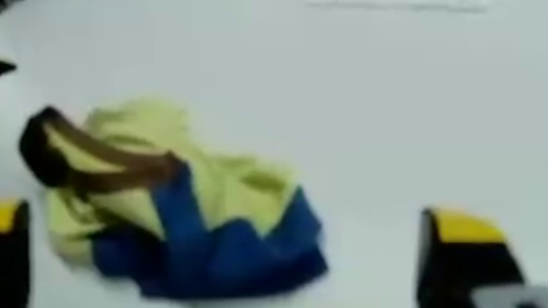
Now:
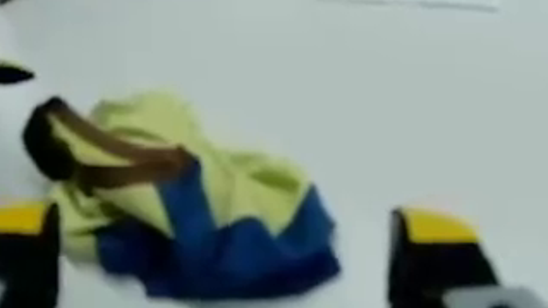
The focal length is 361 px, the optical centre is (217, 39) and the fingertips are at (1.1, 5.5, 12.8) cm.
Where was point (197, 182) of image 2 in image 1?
[188, 186]
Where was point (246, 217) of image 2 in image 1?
[235, 219]
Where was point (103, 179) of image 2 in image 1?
[97, 186]
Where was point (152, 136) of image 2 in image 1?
[143, 143]
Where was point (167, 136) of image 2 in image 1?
[158, 143]
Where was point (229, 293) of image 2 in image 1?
[220, 293]
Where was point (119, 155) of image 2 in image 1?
[111, 162]
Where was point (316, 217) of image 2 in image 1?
[304, 218]
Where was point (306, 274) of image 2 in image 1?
[295, 273]
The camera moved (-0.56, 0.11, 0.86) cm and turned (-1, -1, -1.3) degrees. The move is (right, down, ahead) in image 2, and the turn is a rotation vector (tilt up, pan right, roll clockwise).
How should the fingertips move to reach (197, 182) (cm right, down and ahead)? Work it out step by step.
Same point in image 1: (188, 186)
Lens distortion: small
Without the rotation = (188, 186) rotated by (1, 1, 1.3) degrees = (191, 178)
Shift in x = 191 − 197 = -6 px, too small to triangulate
Depth ≈ 23.2 cm
Right of the camera ≈ -1.3 cm
Down from the camera ≈ 9.7 cm
Offset = (right, down, depth) − fingertips = (-1.3, 9.7, 23.2) − (1.1, 5.5, 12.8) = (-2.4, 4.2, 10.4) cm
Would closing now pinch that exact spot? no
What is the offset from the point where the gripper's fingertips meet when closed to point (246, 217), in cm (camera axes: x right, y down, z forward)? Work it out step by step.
Same point in image 1: (235, 219)
Lens distortion: too large to triangulate
Depth ≈ 20.8 cm
Right of the camera ≈ 1.9 cm
Down from the camera ≈ 11.2 cm
Offset = (right, down, depth) − fingertips = (1.9, 11.2, 20.8) − (1.1, 5.5, 12.8) = (0.8, 5.7, 8.0) cm
Would closing now pinch that exact spot? no
